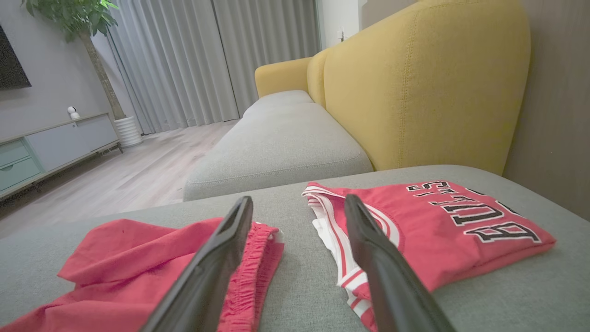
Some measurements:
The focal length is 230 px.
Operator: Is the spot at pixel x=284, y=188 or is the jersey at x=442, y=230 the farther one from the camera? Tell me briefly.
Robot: The farther one is the spot at pixel x=284, y=188.
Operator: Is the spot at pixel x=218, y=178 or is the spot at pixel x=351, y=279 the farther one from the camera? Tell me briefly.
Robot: The farther one is the spot at pixel x=218, y=178.
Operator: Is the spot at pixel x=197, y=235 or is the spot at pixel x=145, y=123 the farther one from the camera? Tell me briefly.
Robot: The farther one is the spot at pixel x=145, y=123.
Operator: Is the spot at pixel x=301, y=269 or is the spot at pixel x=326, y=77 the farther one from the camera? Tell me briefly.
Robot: The farther one is the spot at pixel x=326, y=77.
